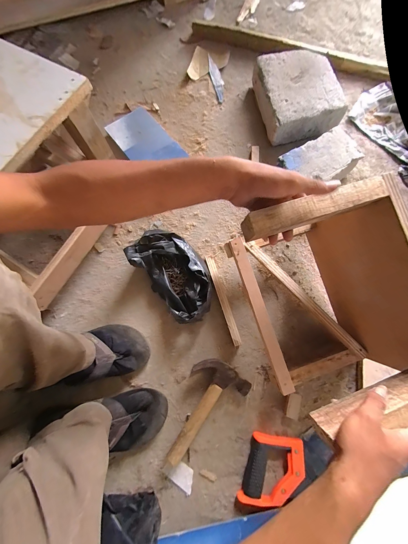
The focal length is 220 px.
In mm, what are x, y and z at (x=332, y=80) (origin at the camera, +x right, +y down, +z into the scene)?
(346, -515, 591)

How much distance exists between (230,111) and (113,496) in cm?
100.2

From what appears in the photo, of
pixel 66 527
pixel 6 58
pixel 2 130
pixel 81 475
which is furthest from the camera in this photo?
pixel 6 58

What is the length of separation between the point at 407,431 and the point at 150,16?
1.225 m

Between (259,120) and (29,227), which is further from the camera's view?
(259,120)

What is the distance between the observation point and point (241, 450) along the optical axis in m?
0.466

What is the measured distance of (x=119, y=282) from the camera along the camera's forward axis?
55.1 centimetres

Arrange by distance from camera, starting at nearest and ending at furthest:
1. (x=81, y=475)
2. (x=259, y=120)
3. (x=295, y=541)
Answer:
(x=295, y=541) < (x=81, y=475) < (x=259, y=120)

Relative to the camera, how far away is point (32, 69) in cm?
36.4

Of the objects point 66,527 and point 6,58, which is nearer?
point 66,527

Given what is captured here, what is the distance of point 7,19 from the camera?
26.25 inches

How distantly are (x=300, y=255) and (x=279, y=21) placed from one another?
830 mm

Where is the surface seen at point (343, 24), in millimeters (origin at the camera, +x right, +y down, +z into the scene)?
(474, -844, 749)

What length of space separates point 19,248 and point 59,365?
426 millimetres

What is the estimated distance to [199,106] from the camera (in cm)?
67.2

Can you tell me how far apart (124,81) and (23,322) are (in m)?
0.811

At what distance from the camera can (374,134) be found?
25.08 inches

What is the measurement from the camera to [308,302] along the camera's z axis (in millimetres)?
444

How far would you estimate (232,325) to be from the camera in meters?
0.505

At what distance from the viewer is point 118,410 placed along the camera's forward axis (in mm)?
432

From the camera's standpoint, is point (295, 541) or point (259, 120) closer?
point (295, 541)

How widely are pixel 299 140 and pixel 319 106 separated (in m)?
0.082

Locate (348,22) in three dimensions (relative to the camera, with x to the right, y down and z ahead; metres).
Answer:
(0.492, -0.845, 0.746)
